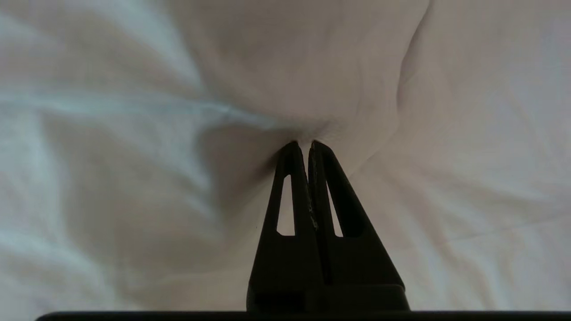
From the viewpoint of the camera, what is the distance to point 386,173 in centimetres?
19.4

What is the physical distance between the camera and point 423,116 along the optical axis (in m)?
0.18

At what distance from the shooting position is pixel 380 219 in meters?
0.20

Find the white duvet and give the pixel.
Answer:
(312, 80)
